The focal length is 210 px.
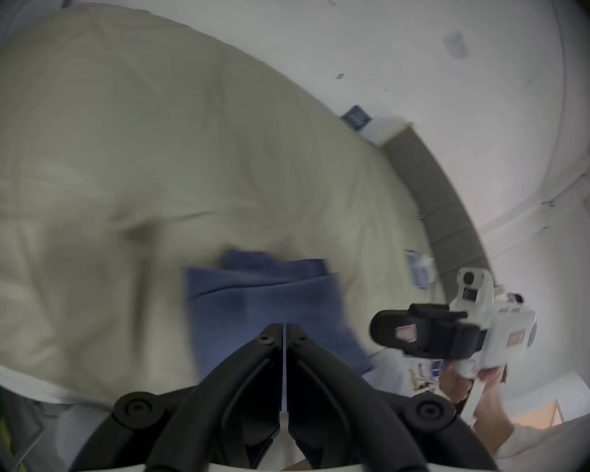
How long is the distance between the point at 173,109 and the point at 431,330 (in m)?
0.439

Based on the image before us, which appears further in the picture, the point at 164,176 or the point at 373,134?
the point at 373,134

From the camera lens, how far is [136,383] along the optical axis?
11.3 cm

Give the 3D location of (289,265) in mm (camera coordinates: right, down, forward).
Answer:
(-7, 37, 264)

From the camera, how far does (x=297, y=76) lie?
888 millimetres

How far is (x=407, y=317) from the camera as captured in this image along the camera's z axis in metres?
0.164

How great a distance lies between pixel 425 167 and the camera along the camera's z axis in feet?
3.559

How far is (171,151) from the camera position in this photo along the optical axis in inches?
8.83

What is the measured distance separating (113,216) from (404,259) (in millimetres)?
661

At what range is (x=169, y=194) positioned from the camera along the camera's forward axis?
0.669 ft

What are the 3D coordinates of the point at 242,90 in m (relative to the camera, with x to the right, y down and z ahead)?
(-0.119, -0.342, 0.396)

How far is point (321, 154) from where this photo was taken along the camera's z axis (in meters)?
0.482

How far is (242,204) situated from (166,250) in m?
0.117

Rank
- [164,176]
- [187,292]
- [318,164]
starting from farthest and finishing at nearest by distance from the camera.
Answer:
[318,164] → [164,176] → [187,292]

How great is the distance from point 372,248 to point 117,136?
0.506 metres

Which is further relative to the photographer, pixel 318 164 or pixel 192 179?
pixel 318 164

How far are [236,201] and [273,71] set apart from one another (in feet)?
2.168

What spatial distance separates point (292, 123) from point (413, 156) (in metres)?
1.081

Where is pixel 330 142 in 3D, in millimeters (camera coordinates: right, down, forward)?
(104, -271, 556)

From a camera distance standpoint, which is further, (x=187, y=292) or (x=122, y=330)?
(x=187, y=292)

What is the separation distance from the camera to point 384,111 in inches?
43.77

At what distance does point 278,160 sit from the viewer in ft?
1.169

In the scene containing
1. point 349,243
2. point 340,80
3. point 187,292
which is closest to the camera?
point 187,292
